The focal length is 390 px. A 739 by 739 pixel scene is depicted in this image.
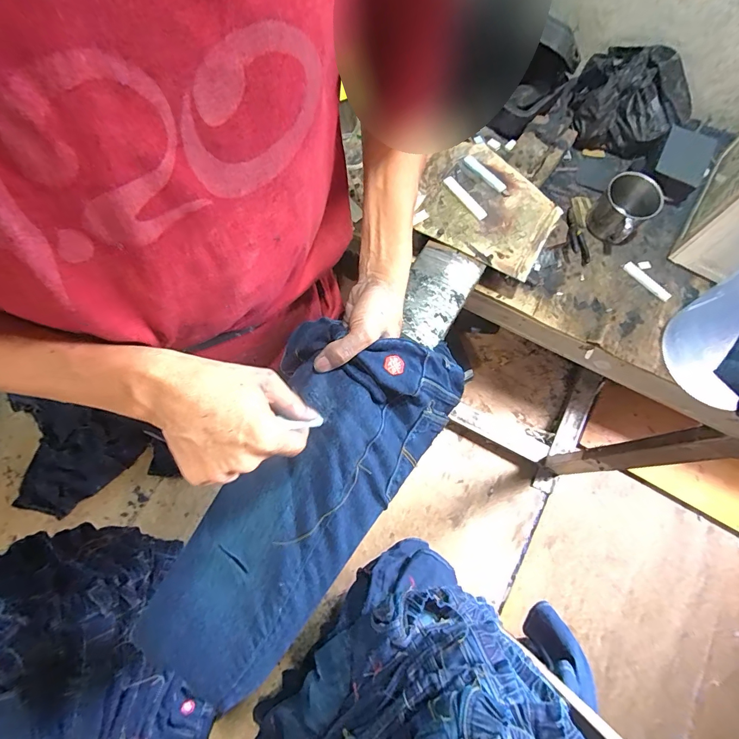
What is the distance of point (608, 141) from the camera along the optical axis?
69.1cm

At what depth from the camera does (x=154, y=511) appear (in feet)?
4.555

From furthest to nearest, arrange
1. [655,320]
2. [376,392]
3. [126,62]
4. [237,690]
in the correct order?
[655,320]
[237,690]
[376,392]
[126,62]

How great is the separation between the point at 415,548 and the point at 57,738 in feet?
2.500

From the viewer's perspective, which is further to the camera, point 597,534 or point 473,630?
point 597,534

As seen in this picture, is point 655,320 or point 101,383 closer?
point 101,383

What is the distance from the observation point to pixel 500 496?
1.335 meters

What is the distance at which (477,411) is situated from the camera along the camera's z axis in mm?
1388

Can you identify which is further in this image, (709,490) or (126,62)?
(709,490)

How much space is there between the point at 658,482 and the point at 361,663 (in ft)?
3.961

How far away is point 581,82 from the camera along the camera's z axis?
2.298ft

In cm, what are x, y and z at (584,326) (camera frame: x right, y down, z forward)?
(33.5, -6.7, 60.8)

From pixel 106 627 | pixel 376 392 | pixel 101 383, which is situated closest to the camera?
pixel 101 383

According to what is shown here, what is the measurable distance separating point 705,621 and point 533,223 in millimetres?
1451

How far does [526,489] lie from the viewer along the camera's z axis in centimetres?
133.5

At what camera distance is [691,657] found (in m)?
1.210

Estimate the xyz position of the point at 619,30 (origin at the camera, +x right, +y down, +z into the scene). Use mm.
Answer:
(473, -642, 738)

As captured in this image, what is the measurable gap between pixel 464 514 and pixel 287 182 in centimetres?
129.0

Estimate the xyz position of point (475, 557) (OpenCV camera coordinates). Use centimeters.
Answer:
(34.8, 61.7, 127.8)

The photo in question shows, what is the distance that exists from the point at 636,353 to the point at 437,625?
1.921 ft

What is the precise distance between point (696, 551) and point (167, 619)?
5.142 ft

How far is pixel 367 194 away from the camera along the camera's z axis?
41.4 centimetres

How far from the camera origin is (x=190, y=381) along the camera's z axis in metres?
0.296
